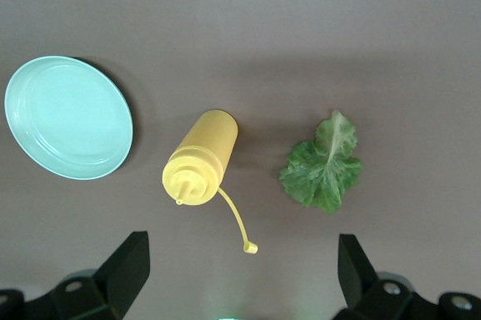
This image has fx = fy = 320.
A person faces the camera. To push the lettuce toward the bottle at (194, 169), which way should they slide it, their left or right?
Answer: Right
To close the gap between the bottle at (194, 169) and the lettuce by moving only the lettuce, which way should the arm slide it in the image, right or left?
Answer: Left
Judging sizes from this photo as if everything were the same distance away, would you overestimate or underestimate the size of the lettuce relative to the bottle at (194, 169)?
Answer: Underestimate
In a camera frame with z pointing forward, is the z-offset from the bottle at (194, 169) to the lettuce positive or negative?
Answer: Positive
